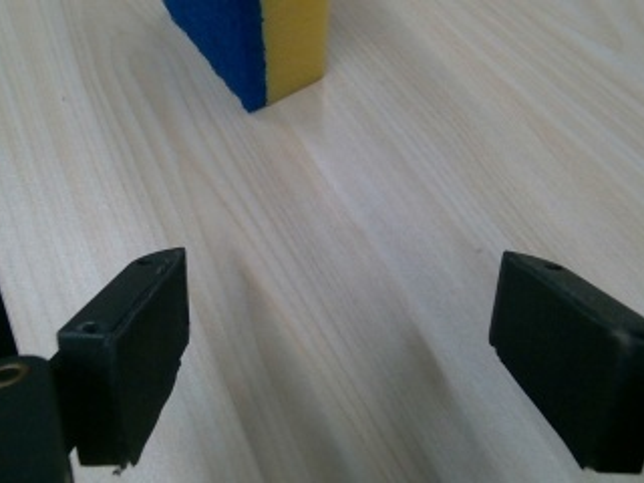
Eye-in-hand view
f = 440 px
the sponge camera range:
13.7 centimeters
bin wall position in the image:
Bin wall not found
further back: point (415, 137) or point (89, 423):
Point (415, 137)
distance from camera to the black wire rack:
Not in view
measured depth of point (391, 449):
11.8 centimeters
